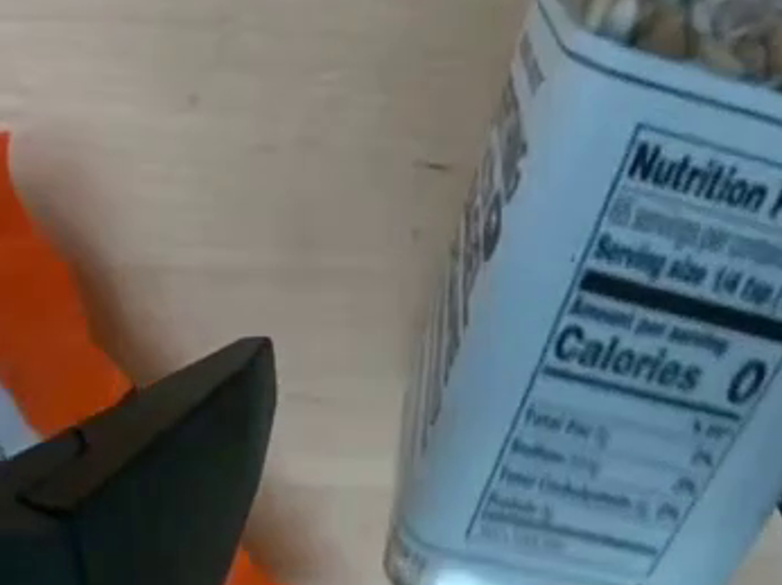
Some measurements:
Fingers up or down in cam image for the spice jar near (726, 258): Up.
the spice jar near (726, 258) lateral side: Right.
